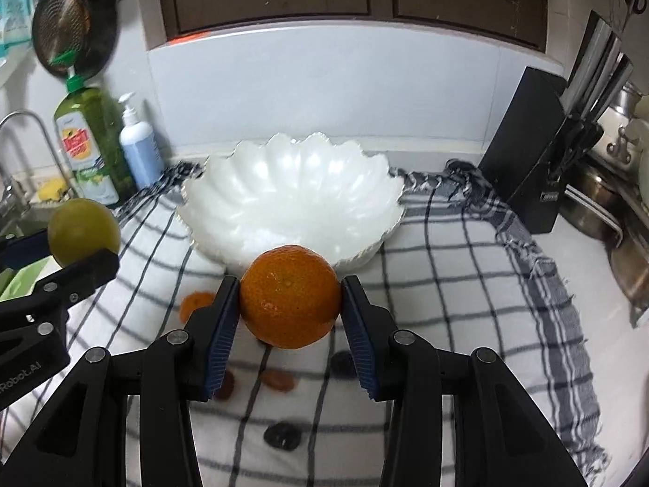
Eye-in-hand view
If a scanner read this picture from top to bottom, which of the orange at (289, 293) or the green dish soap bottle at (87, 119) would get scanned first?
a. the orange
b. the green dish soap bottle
b. the green dish soap bottle
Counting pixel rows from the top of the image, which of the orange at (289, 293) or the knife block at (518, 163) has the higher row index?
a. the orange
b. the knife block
a. the orange
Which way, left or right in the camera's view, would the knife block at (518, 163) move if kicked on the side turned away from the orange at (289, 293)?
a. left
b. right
a. left
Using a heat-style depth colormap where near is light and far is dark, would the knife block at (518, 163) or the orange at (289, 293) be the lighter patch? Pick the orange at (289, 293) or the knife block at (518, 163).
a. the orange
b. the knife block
a. the orange
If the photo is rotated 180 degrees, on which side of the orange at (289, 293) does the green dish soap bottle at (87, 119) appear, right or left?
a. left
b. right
b. right
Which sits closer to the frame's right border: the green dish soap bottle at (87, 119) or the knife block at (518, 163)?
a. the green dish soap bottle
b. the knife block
b. the knife block
